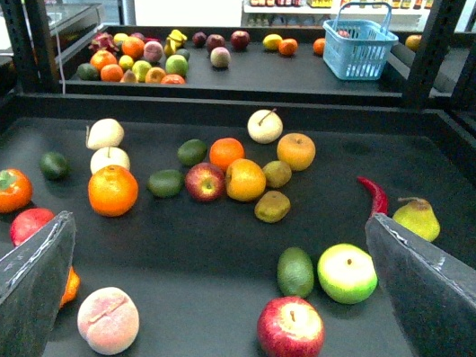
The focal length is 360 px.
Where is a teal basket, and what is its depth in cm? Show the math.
Location: (357, 56)
Edge pixels: (326, 41), (397, 41)
Size in the image = 397 - 326 = 71 px
Actual size ≈ 25.7 cm
Distance from the camera = focal length × actual size / size in the image = 360 × 25.7 / 71 = 130.3 cm
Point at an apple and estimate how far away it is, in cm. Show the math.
Location: (289, 325)
Edge pixels: (257, 326), (323, 326)
Size in the image = 323 - 257 = 66 px
Actual size ≈ 8.2 cm
Distance from the camera = focal length × actual size / size in the image = 360 × 8.2 / 66 = 44.7 cm
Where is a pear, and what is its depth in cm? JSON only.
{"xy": [417, 217], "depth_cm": 60.3}
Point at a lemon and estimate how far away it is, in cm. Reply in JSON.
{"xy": [273, 40], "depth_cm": 164.4}
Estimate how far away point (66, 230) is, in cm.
9.5
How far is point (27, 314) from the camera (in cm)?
7.6
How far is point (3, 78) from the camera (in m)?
1.072
